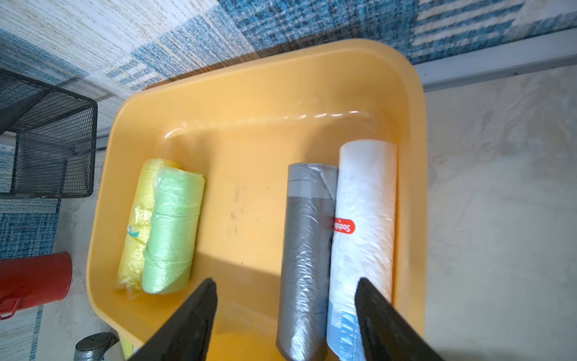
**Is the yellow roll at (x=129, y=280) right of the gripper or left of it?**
left

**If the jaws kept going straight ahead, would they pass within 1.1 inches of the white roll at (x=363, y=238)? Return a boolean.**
false

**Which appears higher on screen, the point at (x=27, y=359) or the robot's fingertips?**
the robot's fingertips

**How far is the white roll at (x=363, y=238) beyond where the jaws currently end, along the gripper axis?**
1.9 inches

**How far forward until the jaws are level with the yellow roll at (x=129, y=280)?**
4.2 inches

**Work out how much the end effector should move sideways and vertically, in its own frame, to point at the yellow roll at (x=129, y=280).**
left by 7.7 inches / down by 5.1 inches

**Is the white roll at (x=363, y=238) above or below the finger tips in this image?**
above

